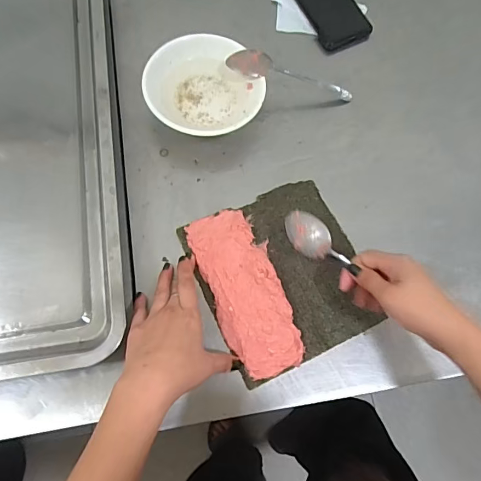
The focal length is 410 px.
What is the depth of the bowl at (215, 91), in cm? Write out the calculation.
Edges: (141, 84), (266, 84)
Physical span across the view ≈ 15.8 cm
Apparent span = 266 - 141 = 125 px
Distance from the camera = focal length · physical span / apparent span = 410 · 15.8 / 125 = 51.8 cm
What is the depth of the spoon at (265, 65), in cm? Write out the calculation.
Edges: (224, 61), (350, 93)
Physical span across the view ≈ 16.7 cm
Apparent span = √((350 - 224)² + (93 - 61)²) = 130 px
Distance from the camera = focal length · physical span / apparent span = 410 · 16.7 / 130 = 52.7 cm
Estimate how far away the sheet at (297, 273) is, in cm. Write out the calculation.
Edges: (274, 188), (344, 342)
Physical span across the view ≈ 19.2 cm
Apparent span = √((344 - 274)² + (342 - 188)²) = 169 px
Distance from the camera = focal length · physical span / apparent span = 410 · 19.2 / 169 = 46.6 cm
